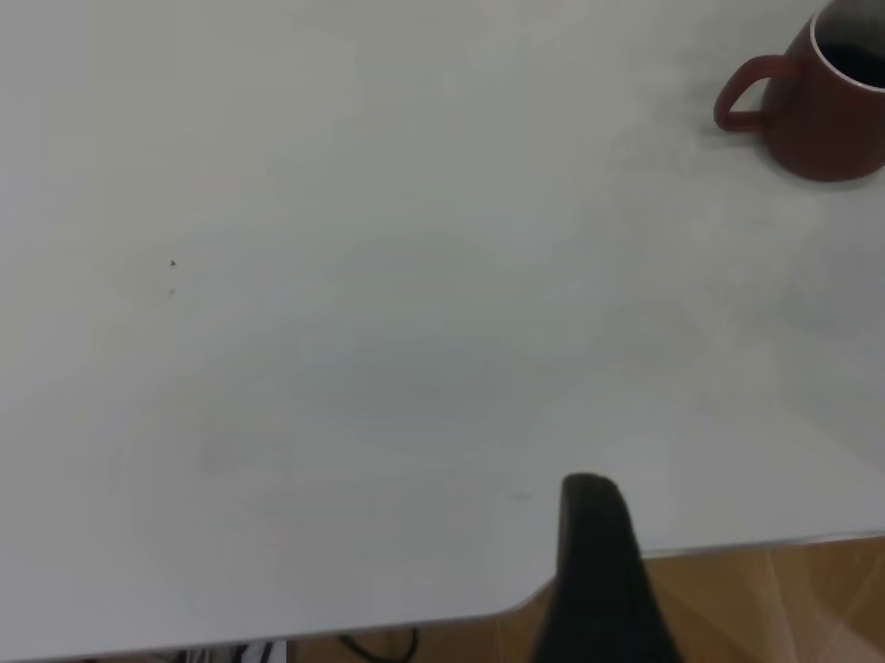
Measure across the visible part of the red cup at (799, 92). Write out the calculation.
True size ~ 9.3 cm
Opposite edges: (799, 32), (799, 177)
Size in pixels = 177 - 32 = 145 px
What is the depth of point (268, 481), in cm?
46.6
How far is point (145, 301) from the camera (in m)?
0.52
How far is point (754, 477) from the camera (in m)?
0.46
